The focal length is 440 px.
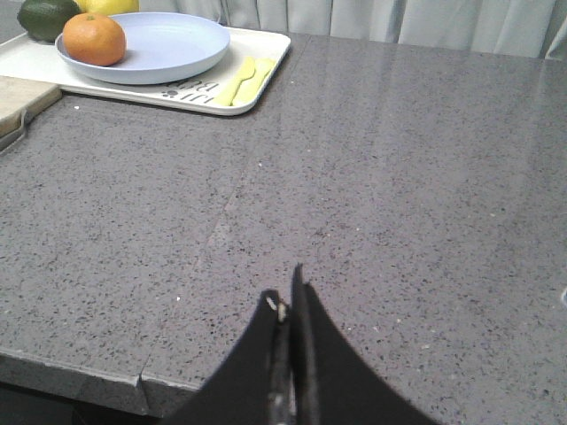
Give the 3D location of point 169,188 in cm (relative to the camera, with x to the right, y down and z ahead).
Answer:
(-9.9, -1.2, 38.9)

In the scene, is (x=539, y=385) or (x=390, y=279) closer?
(x=539, y=385)

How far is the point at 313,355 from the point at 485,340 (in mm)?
242

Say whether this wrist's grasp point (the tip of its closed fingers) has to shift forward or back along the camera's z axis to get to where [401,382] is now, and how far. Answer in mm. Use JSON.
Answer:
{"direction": "forward", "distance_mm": 139}

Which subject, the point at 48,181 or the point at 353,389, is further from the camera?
the point at 48,181

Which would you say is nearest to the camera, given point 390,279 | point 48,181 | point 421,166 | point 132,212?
point 390,279

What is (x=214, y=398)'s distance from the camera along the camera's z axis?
68mm

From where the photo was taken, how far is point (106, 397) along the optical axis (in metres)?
0.26

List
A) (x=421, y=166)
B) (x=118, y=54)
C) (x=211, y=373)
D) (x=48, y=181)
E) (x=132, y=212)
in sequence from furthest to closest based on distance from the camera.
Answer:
1. (x=118, y=54)
2. (x=421, y=166)
3. (x=48, y=181)
4. (x=132, y=212)
5. (x=211, y=373)

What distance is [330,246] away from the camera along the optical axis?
1.118 feet

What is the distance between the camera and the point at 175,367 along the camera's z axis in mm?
257

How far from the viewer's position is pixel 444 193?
1.314 ft

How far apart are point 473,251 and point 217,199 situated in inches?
8.38

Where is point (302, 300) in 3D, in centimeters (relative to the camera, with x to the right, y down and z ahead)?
(0.5, 2.3, 10.3)

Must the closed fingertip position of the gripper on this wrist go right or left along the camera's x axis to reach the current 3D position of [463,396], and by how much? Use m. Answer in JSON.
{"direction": "right", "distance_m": 0.101}

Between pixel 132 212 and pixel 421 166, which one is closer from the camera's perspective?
pixel 132 212

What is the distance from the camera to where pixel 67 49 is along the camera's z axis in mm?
539

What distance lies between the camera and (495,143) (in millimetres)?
475

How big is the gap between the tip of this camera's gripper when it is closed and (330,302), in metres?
0.19

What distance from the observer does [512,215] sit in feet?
1.24

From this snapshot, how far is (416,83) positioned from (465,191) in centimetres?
24.1

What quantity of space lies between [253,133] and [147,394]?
0.941 ft

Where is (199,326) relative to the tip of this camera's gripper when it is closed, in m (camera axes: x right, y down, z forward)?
(-0.055, 0.047, 0.163)

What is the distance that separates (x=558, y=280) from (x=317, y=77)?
1.274 ft

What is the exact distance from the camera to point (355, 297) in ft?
0.99

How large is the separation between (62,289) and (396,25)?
0.63 m

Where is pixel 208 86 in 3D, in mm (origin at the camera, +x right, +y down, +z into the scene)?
(-91, -146, 551)
